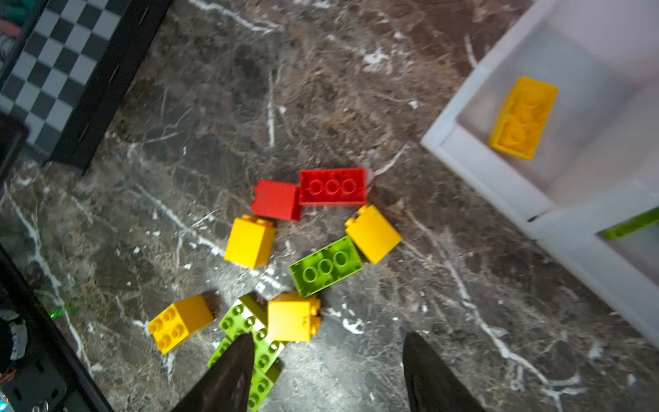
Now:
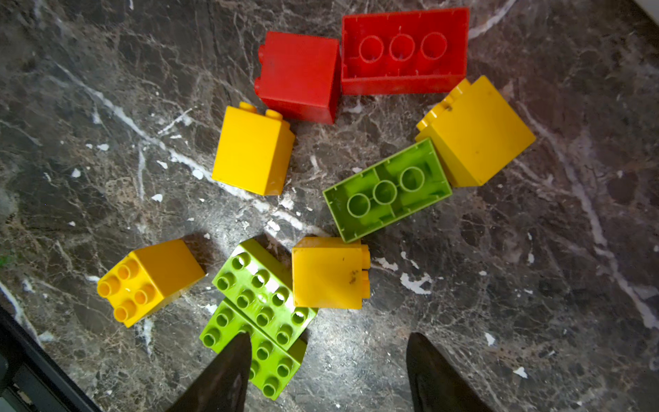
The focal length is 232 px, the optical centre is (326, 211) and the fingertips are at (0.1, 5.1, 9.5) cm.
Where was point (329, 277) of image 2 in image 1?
[290, 321]
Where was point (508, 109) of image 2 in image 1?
[385, 223]
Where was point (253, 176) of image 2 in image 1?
[247, 257]
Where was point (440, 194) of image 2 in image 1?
[357, 268]
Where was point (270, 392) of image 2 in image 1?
[252, 405]
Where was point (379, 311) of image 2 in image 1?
[329, 346]
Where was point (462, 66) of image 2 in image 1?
[363, 197]
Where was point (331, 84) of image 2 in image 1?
[292, 208]
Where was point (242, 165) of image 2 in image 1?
[241, 251]
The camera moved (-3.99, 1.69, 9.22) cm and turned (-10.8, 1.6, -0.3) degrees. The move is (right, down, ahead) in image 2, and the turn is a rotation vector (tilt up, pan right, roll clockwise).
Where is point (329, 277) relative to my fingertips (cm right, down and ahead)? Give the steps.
Match in image 1: (290, 321)
Lens distortion: small
Corrected for the turn = (290, 321) rotated by (10.8, -1.6, 0.3) degrees = (286, 271)
Parallax in x = 286 − 329 = -43 px
Pixels from centre = 286 − 326 = -40 px
Depth = (focal length × move right − pixels from centre × move ahead) ÷ parallax = (232 × (-3.99) − (-40) × 9.22) ÷ (-43) = (-925.68 − (-368.8)) ÷ (-43) = -556.88 ÷ (-43) = 13.0 cm
Right of the camera ≈ 0.2 cm
Down from the camera ≈ 3.5 cm
From the fingertips = (right, down, depth) − fingertips = (0.2, 3.5, 13.0) − (0.1, 5.1, 9.5) = (0.1, -1.6, 3.5) cm
Would closing now pinch that exact spot? no
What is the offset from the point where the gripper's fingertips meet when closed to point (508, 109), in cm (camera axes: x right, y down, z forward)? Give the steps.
Match in image 1: (385, 223)
Lens distortion: small
Corrected for the turn = (385, 223) rotated by (10.8, -1.6, 0.3) degrees = (379, 179)
Parallax in x = 379 − 508 = -129 px
Pixels from centre = 379 − 326 = 53 px
Depth = (focal length × move right − pixels from centre × move ahead) ÷ parallax = (232 × (-3.99) − 53 × 9.22) ÷ (-129) = (-925.68 − 488.66) ÷ (-129) = -1414.34 ÷ (-129) = 11.0 cm
Right of the camera ≈ 8.7 cm
Down from the camera ≈ -4.5 cm
From the fingertips = (right, down, depth) − fingertips = (8.7, -4.5, 11.0) − (0.1, 5.1, 9.5) = (8.6, -9.6, 1.5) cm
Would closing now pinch that exact spot? no
